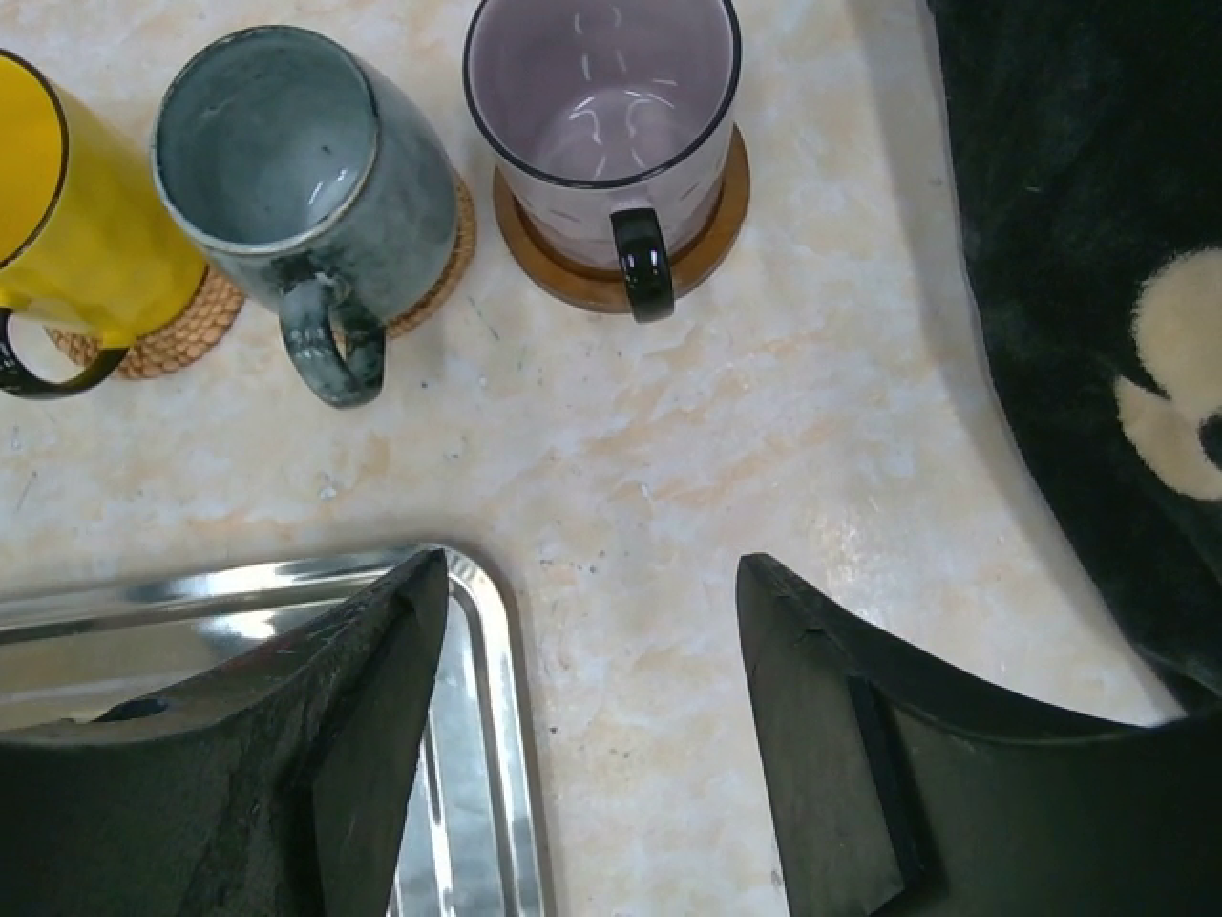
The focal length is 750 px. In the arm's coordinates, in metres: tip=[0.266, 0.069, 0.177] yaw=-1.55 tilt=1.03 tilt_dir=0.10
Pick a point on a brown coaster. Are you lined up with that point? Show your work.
Brown coaster: at (596, 291)
Going straight down, the gripper lands at: (644, 574)
Offset right in the picture ≈ -0.019 m
Offset up in the picture ≈ 0.116 m
Picture right, in the arm's axes = (cos(yaw), sin(yaw)) = (cos(-1.55), sin(-1.55)) = (0.021, -1.000)
Picture up, in the arm's axes = (-sin(yaw), cos(yaw)) = (1.000, 0.021)
Move = offset right * picture right + offset up * picture up = -0.019 * (0.021, -1.000) + 0.116 * (1.000, 0.021) = (0.116, 0.021) m
Goal = tip + move = (0.266, 0.069) + (0.116, 0.021) = (0.382, 0.090) m
Distance to move = sqrt(0.116^2 + 0.021^2) = 0.118 m
Lined up (within 0.02 m)? 0.118 >= 0.02, so no
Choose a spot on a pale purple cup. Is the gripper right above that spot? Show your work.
Pale purple cup: at (600, 100)
Going straight down, the gripper lands at: (644, 574)
Offset right in the picture ≈ -0.015 m
Offset up in the picture ≈ 0.191 m
Picture right, in the arm's axes = (cos(yaw), sin(yaw)) = (cos(-1.55), sin(-1.55)) = (0.021, -1.000)
Picture up, in the arm's axes = (-sin(yaw), cos(yaw)) = (1.000, 0.021)
Move = offset right * picture right + offset up * picture up = -0.015 * (0.021, -1.000) + 0.191 * (1.000, 0.021) = (0.191, 0.019) m
Goal = tip + move = (0.266, 0.069) + (0.191, 0.019) = (0.457, 0.088) m
Distance to move = sqrt(0.191^2 + 0.019^2) = 0.192 m
Lined up (within 0.02 m)? 0.192 >= 0.02, so no
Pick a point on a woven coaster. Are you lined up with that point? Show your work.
Woven coaster: at (176, 344)
Going straight down, the gripper lands at: (644, 574)
Offset right in the picture ≈ -0.210 m
Offset up in the picture ≈ 0.100 m
Picture right, in the arm's axes = (cos(yaw), sin(yaw)) = (cos(-1.55), sin(-1.55)) = (0.021, -1.000)
Picture up, in the arm's axes = (-sin(yaw), cos(yaw)) = (1.000, 0.021)
Move = offset right * picture right + offset up * picture up = -0.210 * (0.021, -1.000) + 0.100 * (1.000, 0.021) = (0.096, 0.212) m
Goal = tip + move = (0.266, 0.069) + (0.096, 0.212) = (0.362, 0.281) m
Distance to move = sqrt(0.096^2 + 0.212^2) = 0.233 m
Lined up (within 0.02 m)? 0.233 >= 0.02, so no
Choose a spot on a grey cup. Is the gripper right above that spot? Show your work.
Grey cup: at (308, 176)
Going straight down, the gripper lands at: (644, 574)
Offset right in the picture ≈ -0.141 m
Offset up in the picture ≈ 0.166 m
Picture right, in the arm's axes = (cos(yaw), sin(yaw)) = (cos(-1.55), sin(-1.55)) = (0.021, -1.000)
Picture up, in the arm's axes = (-sin(yaw), cos(yaw)) = (1.000, 0.021)
Move = offset right * picture right + offset up * picture up = -0.141 * (0.021, -1.000) + 0.166 * (1.000, 0.021) = (0.163, 0.144) m
Goal = tip + move = (0.266, 0.069) + (0.163, 0.144) = (0.429, 0.213) m
Distance to move = sqrt(0.163^2 + 0.144^2) = 0.217 m
Lined up (within 0.02 m)? 0.217 >= 0.02, so no
